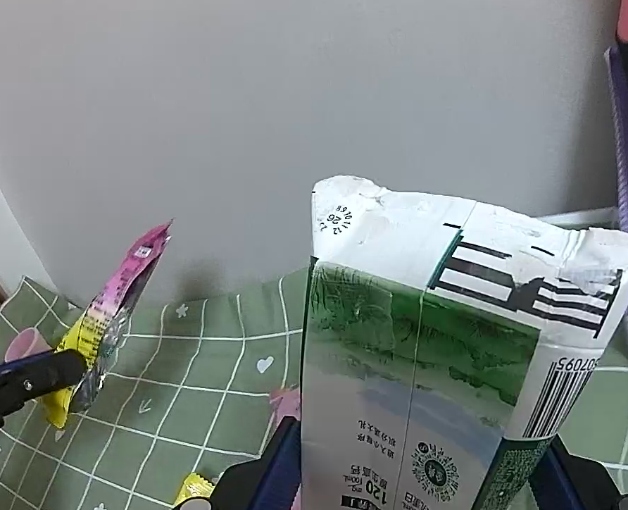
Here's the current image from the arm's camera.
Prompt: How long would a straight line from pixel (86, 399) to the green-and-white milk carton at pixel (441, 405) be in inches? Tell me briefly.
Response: Roughly 8.5 in.

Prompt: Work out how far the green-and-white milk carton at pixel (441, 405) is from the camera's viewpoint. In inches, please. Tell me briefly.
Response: It's roughly 3.1 in from the lens.

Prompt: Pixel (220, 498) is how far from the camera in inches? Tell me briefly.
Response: Its depth is about 3.2 in.

